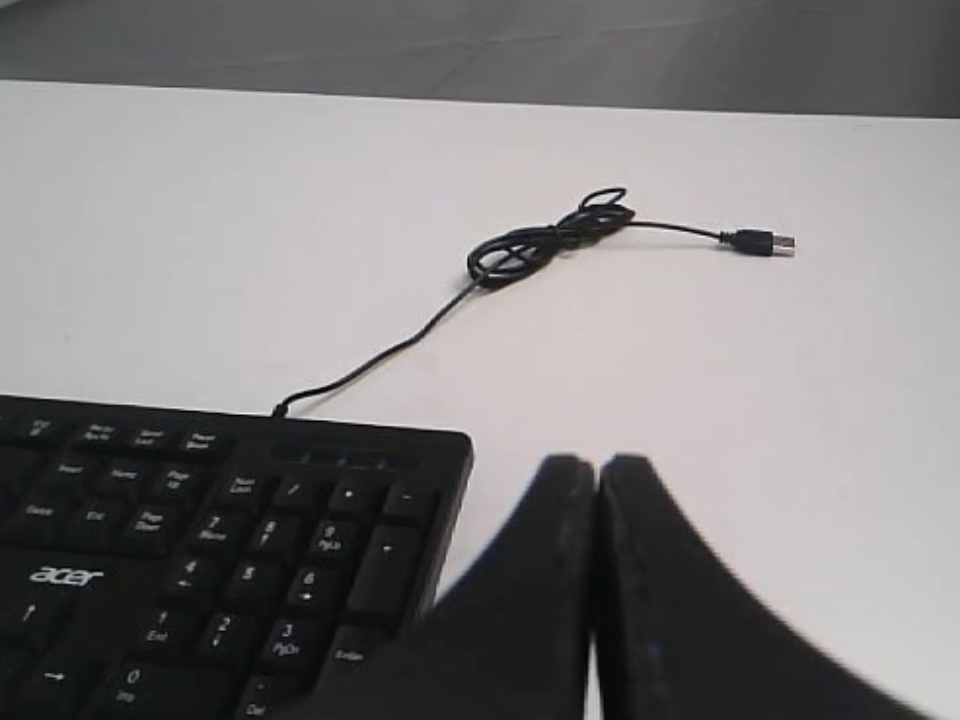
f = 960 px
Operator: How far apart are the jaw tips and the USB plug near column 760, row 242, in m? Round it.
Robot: 0.42 metres away.
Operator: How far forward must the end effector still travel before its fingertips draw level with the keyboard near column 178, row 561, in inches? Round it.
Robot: 6 inches or so.
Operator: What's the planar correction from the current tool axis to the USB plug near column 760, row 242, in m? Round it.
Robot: Shift 0.10 metres right and 0.08 metres down.
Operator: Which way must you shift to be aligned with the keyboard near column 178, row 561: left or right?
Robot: left
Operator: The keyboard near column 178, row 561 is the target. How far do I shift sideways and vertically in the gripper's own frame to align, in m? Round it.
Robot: Move the gripper 0.13 metres left and 0.11 metres down.
